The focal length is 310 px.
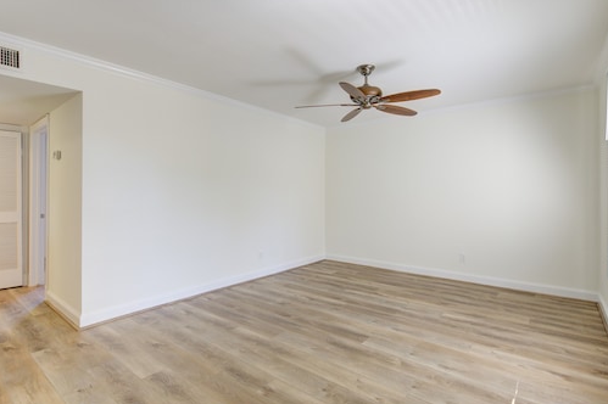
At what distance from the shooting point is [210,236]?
13.9 feet

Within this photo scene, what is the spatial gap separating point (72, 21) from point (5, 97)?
5.14 feet

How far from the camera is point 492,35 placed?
2.62 meters

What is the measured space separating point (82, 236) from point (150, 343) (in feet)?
4.13

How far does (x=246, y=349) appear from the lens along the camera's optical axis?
2.66 metres

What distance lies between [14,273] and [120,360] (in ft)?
10.8

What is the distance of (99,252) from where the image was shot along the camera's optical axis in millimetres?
3203

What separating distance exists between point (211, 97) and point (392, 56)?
2.38m

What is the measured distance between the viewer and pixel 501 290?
13.9 feet

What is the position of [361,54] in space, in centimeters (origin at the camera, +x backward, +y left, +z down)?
(-295, -55, -141)

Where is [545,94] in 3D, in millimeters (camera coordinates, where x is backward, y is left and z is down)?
(-4008, -3145, -1408)

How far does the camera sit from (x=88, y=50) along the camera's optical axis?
9.49 feet

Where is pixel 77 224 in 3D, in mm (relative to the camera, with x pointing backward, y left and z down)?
(-3167, 2246, 219)

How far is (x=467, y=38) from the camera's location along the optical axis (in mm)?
2658

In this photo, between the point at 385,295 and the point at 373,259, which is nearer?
the point at 385,295

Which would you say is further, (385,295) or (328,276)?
(328,276)

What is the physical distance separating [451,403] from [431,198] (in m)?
3.44

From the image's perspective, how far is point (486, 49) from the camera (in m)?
2.87

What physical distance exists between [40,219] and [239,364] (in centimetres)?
404

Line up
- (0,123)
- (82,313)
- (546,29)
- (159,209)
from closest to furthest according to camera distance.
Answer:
(546,29)
(82,313)
(159,209)
(0,123)

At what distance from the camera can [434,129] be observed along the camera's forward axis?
4888mm

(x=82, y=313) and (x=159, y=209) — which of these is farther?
(x=159, y=209)

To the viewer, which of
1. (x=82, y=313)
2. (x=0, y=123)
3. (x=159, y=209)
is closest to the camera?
(x=82, y=313)
